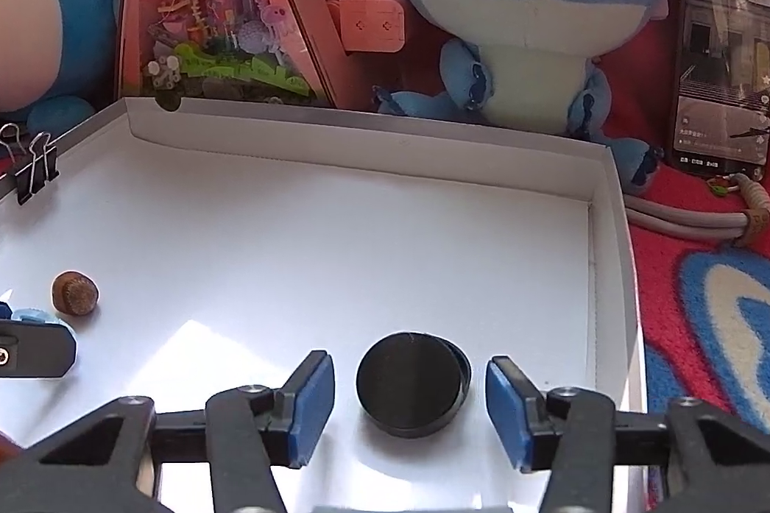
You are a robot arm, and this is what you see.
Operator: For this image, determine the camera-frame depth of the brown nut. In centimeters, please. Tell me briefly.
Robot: I'd estimate 18.9 centimetres.
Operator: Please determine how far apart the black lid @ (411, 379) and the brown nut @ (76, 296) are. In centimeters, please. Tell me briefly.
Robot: Somewhere around 13.9 centimetres.
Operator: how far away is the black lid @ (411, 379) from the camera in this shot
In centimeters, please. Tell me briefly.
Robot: Estimated at 16.1 centimetres.
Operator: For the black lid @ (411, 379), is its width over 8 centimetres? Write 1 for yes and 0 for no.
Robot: 0
